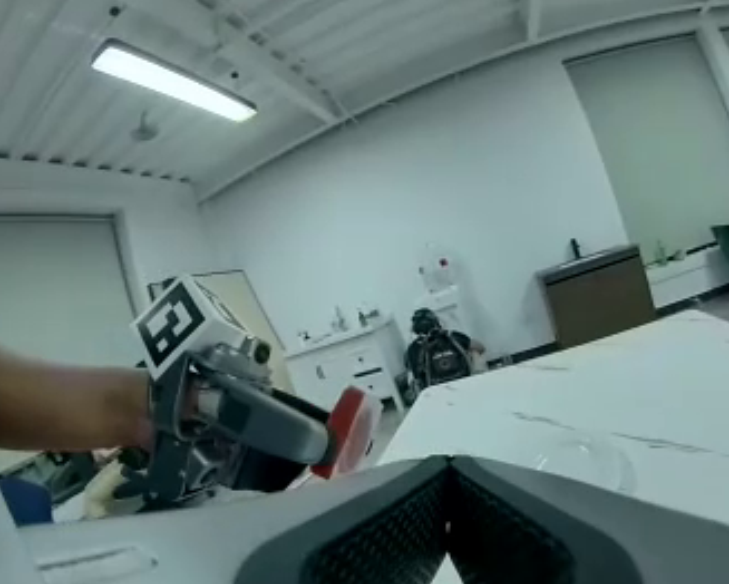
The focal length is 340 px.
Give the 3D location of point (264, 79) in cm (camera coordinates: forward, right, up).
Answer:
(232.9, -80.6, 155.2)

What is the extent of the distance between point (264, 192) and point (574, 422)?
3.921 meters

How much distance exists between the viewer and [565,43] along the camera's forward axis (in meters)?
2.400

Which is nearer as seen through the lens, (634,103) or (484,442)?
(484,442)

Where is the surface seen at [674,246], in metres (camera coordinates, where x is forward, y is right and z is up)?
(2.262, 2.833, 0.464)

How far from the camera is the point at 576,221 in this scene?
2519mm

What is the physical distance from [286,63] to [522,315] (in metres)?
2.939

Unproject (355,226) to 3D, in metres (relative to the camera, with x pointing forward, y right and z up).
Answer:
(3.392, -0.099, 0.655)

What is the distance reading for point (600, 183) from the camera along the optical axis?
7.859ft

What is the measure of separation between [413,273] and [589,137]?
2086mm

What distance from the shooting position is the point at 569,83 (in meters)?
2.424

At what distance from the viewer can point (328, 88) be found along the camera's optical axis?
297.7 centimetres

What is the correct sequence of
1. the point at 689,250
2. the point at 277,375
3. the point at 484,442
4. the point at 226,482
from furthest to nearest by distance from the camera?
the point at 277,375 > the point at 689,250 > the point at 484,442 > the point at 226,482

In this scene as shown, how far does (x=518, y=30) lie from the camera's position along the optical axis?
241.1 cm

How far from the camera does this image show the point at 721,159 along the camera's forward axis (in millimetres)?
1961

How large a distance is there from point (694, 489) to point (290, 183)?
3.888 meters

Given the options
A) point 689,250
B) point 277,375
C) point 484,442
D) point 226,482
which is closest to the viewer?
point 226,482

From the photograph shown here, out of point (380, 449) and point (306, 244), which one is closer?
point (380, 449)

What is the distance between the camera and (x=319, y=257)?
3592 millimetres

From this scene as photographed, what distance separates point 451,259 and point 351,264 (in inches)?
40.29

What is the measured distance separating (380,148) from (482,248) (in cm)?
141.8

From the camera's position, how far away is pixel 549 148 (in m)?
2.559

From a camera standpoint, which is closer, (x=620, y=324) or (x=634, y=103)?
(x=620, y=324)
